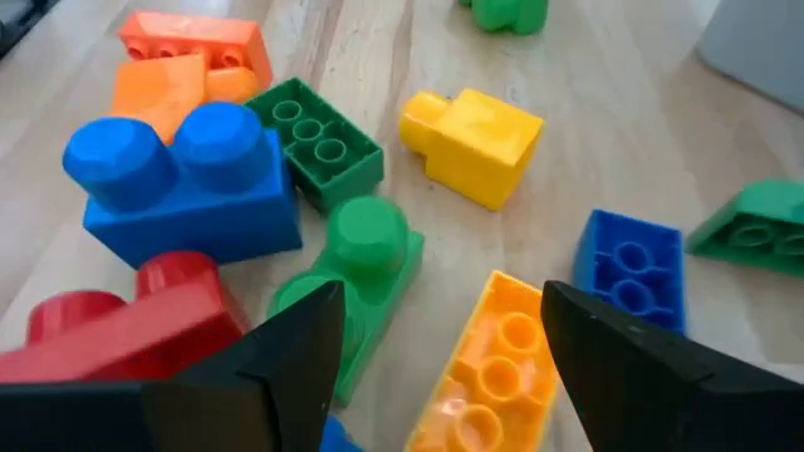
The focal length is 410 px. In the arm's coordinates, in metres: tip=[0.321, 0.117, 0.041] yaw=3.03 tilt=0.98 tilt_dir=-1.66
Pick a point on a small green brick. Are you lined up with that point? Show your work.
Small green brick: pixel (751, 234)
Spot straight below the gripper: (439, 350)
Error right in the picture ≈ 0.120 m
Error up in the picture ≈ 0.040 m
Picture right, in the arm's axes = (cos(yaw), sin(yaw)) = (cos(3.03), sin(3.03)) = (-0.994, 0.111)
Picture up, in the arm's axes = (-sin(yaw), cos(yaw)) = (-0.111, -0.994)
Move = error right * picture right + error up * picture up = 0.120 * (-0.994, 0.111) + 0.040 * (-0.111, -0.994) = (-0.124, -0.026) m
Target = tip + move = (0.321, 0.117) + (-0.124, -0.026) = (0.197, 0.091) m
Distance to move = sqrt((-0.124)^2 + (-0.026)^2) = 0.127 m
Lined up (within 0.02 m)? 0.127 >= 0.02, so no
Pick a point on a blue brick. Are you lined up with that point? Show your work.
Blue brick: pixel (196, 195)
Spot straight below the gripper: (439, 350)
Error right in the picture ≈ -0.077 m
Error up in the picture ≈ 0.035 m
Picture right, in the arm's axes = (cos(yaw), sin(yaw)) = (cos(3.03), sin(3.03)) = (-0.994, 0.111)
Picture up, in the arm's axes = (-sin(yaw), cos(yaw)) = (-0.111, -0.994)
Move = error right * picture right + error up * picture up = -0.077 * (-0.994, 0.111) + 0.035 * (-0.111, -0.994) = (0.073, -0.043) m
Target = tip + move = (0.321, 0.117) + (0.073, -0.043) = (0.394, 0.074) m
Distance to move = sqrt(0.073^2 + (-0.043)^2) = 0.085 m
Lined up (within 0.02 m)? 0.085 >= 0.02, so no
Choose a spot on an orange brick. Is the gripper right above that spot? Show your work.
Orange brick: pixel (160, 35)
Spot straight below the gripper: (439, 350)
Error right in the picture ≈ -0.126 m
Error up in the picture ≈ 0.136 m
Picture right, in the arm's axes = (cos(yaw), sin(yaw)) = (cos(3.03), sin(3.03)) = (-0.994, 0.111)
Picture up, in the arm's axes = (-sin(yaw), cos(yaw)) = (-0.111, -0.994)
Move = error right * picture right + error up * picture up = -0.126 * (-0.994, 0.111) + 0.136 * (-0.111, -0.994) = (0.110, -0.149) m
Target = tip + move = (0.321, 0.117) + (0.110, -0.149) = (0.431, -0.032) m
Distance to move = sqrt(0.110^2 + (-0.149)^2) = 0.185 m
Lined up (within 0.02 m)? 0.185 >= 0.02, so no
